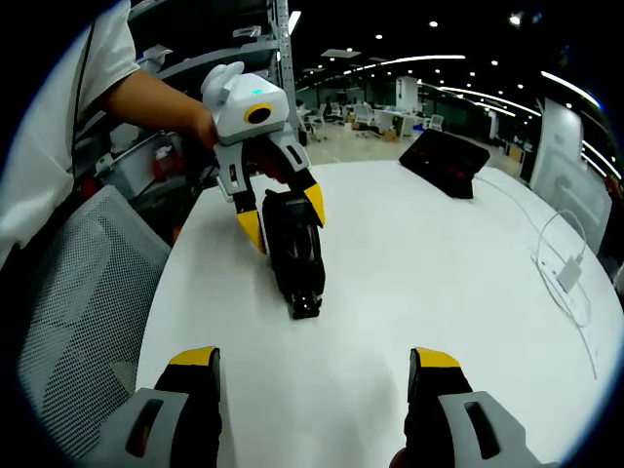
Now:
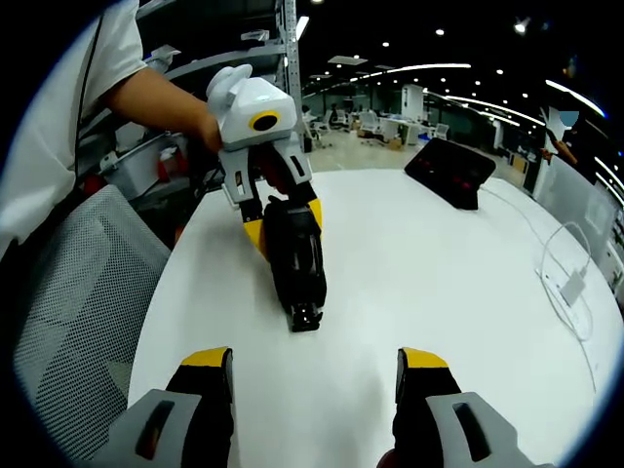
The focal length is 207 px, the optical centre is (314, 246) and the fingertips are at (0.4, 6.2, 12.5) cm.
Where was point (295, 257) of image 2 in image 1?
[294, 246]
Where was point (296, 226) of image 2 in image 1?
[295, 216]
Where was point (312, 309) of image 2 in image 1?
[312, 296]
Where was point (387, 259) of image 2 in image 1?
[384, 249]
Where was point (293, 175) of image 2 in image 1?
[291, 162]
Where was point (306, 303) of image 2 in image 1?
[306, 291]
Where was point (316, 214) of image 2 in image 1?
[314, 203]
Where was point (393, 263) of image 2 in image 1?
[390, 252]
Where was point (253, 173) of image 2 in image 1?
[247, 167]
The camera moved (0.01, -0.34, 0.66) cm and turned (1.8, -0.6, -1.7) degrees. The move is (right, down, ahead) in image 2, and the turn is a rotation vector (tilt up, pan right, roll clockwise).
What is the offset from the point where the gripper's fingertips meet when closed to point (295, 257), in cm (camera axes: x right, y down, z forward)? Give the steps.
In image 1: (294, 246)
Lens distortion: small
With the camera's turn undone = (294, 246) rotated by (-1.8, 0.6, 1.7) degrees = (296, 252)
Parallax in y = 252 − 257 = -5 px, too small to triangulate
Depth ≈ 16.5 cm
Right of the camera = (x − centre x) × depth ÷ focal length = (295 − 314) × 16.5 ÷ 207 = -1.5 cm
Down from the camera = (y − centre y) × depth ÷ focal length = (257 − 246) × 16.5 ÷ 207 = 0.9 cm
From the fingertips = (right, down, depth) − fingertips = (-1.5, 0.9, 16.5) − (0.4, 6.2, 12.5) = (-1.9, -5.3, 4.0) cm
Would the fingertips close on that exact spot? no
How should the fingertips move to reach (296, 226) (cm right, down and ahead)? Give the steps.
In image 1: (295, 216)
Lens distortion: small
With the camera's turn undone = (295, 216) rotated by (-1.8, 0.6, 1.7) degrees = (298, 222)
Parallax in y = 222 − 226 = -4 px, too small to triangulate
Depth ≈ 16.5 cm
Right of the camera = (x − centre x) × depth ÷ focal length = (296 − 314) × 16.5 ÷ 207 = -1.4 cm
Down from the camera = (y − centre y) × depth ÷ focal length = (226 − 246) × 16.5 ÷ 207 = -1.6 cm
From the fingertips = (right, down, depth) − fingertips = (-1.4, -1.6, 16.5) − (0.4, 6.2, 12.5) = (-1.8, -7.8, 4.0) cm
Would the fingertips close on that exact spot? no
